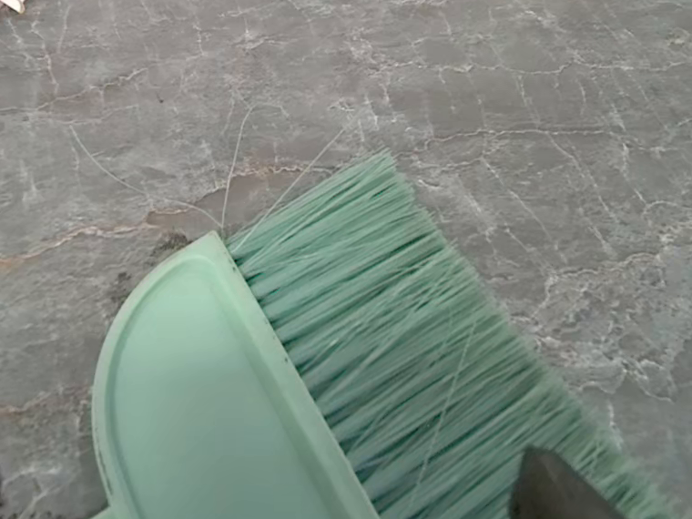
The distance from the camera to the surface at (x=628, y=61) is 26.6 centimetres.
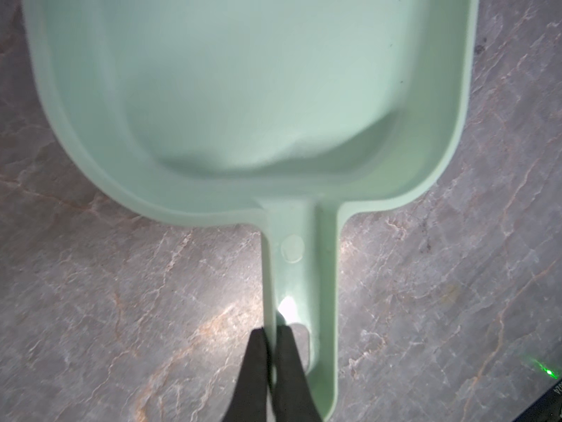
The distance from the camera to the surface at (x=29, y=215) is 12.1 centimetres.
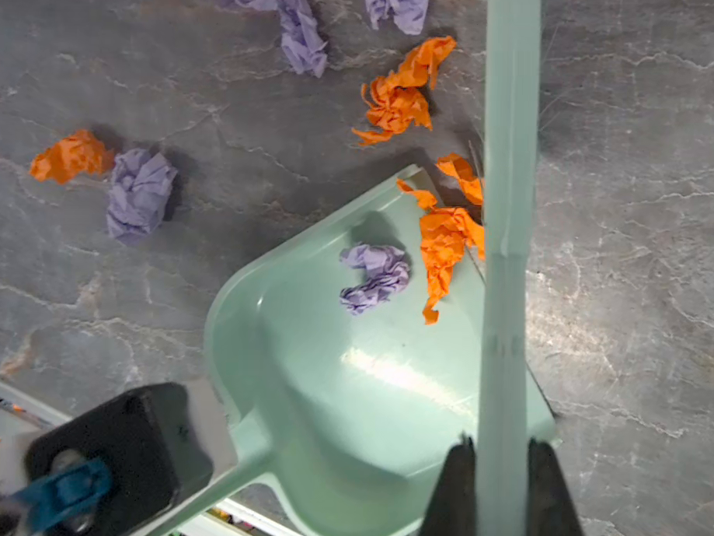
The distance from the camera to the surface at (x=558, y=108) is 21.0 centimetres.
